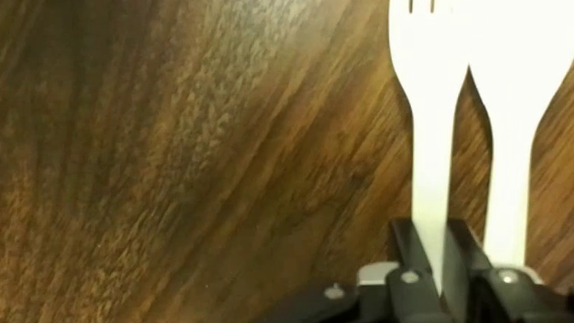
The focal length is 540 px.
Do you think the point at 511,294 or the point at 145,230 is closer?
the point at 511,294

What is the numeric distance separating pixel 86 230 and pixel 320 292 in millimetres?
123

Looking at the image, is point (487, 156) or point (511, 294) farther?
point (487, 156)

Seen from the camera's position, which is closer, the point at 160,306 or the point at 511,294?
the point at 511,294

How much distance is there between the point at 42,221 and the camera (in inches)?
8.25

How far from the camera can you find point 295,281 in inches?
8.24

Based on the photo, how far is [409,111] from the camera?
0.195m

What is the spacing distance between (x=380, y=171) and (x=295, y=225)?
1.51 inches

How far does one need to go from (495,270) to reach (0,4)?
0.181 m

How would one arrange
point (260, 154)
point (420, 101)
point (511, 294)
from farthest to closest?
1. point (260, 154)
2. point (420, 101)
3. point (511, 294)

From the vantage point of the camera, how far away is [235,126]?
0.653 feet

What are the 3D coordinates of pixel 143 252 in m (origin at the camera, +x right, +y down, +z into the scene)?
(-0.054, 0.035, 0.210)

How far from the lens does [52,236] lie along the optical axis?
0.690 feet

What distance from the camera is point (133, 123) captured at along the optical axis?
201 millimetres

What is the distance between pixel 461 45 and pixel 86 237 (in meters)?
0.153

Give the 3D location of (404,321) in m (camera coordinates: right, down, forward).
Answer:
(0.022, 0.030, 0.099)

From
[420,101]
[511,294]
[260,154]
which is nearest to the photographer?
[511,294]

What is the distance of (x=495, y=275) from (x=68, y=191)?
0.509 feet

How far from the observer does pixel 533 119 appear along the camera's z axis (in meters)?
0.183

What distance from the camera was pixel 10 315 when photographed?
0.218 m

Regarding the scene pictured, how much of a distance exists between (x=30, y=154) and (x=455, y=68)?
0.506 feet

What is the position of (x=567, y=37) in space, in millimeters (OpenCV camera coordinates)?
(94, -42, 176)

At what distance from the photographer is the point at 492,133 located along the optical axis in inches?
7.68
